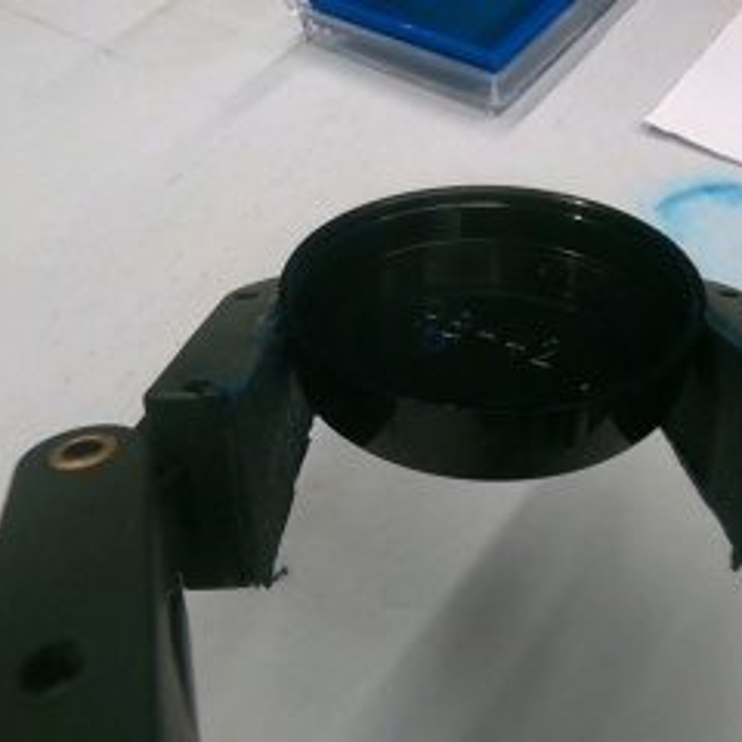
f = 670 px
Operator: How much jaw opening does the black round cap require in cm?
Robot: The real width of the black round cap is roughly 5 cm.
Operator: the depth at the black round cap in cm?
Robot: The z-distance from the camera to the black round cap is 9 cm.
